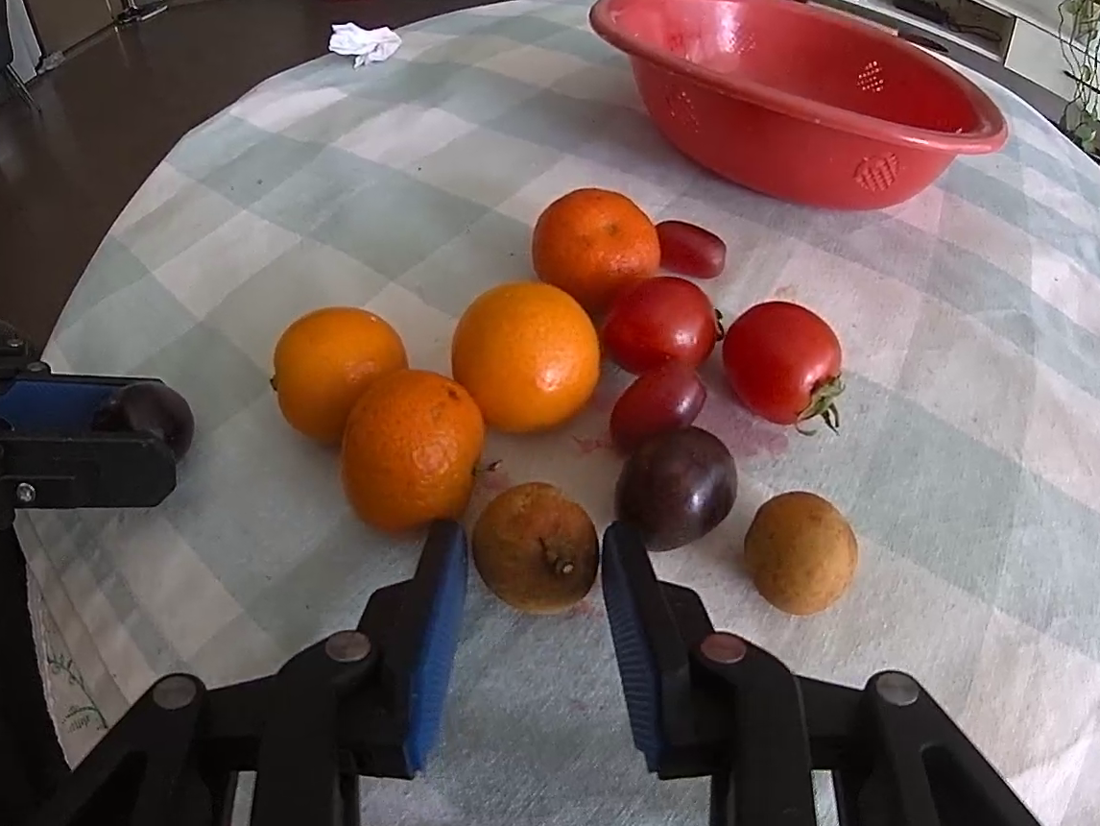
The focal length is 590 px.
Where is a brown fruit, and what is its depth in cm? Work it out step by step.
Position in the image: (531, 543)
Edge pixels: (490, 503), (584, 597)
Size in pixels = sqrt((584 - 490)^2 + (597 - 503)^2) = 133 px
Actual size: about 2.8 cm
Distance = focal length * actual size / size in pixels = 590 * 2.8 / 133 = 12.4 cm
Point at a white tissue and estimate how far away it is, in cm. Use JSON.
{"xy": [349, 39], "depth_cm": 32.8}
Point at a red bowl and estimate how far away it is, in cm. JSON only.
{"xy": [798, 100], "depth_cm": 15.7}
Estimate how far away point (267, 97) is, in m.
0.317
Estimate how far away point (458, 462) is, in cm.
12.5
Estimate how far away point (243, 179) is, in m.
0.259
